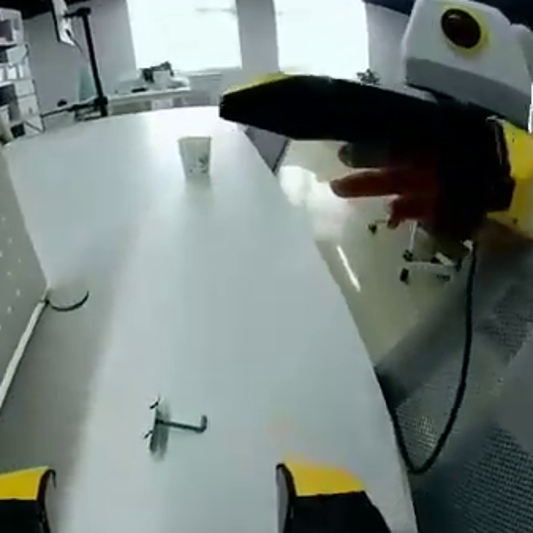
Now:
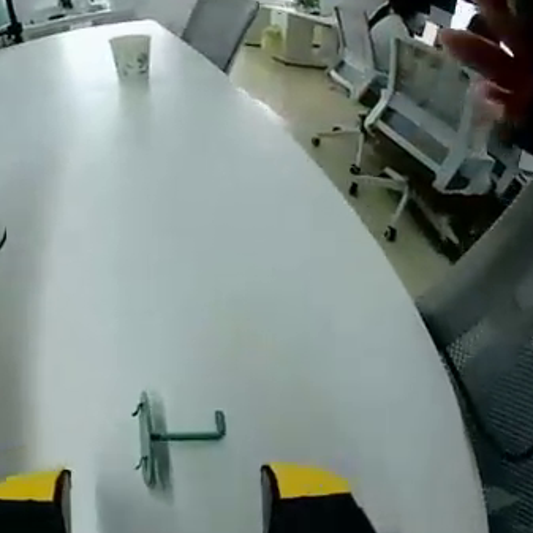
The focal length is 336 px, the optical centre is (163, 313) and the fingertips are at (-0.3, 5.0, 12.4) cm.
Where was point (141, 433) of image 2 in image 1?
[153, 414]
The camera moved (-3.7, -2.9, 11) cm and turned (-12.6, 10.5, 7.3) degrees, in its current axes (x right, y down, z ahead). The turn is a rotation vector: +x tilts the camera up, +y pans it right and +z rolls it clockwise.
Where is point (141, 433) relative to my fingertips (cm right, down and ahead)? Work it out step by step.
In image 1: (153, 414)
Lens distortion: small
With the camera's turn undone = (153, 414) rotated by (12.6, -10.5, -7.3) degrees = (100, 343)
Shift in y = 343 - 433 = -90 px
Pixels from centre = 343 - 313 = 30 px
Depth = (focal length * move down - pixels from centre * move ahead) / shift = (336 * (-2.9) - 30 * 11) / (-90) = (-974.4 - 330) / (-90) = -1304.4 / (-90) = 14.5 cm
Right of the camera ~ -1.0 cm
Down from the camera ~ 5.4 cm
Offset = (right, down, depth) - fingertips = (-1.0, 5.4, 14.5) - (-0.3, 5.0, 12.4) = (-0.7, 0.4, 2.1) cm
Between the fingers? no
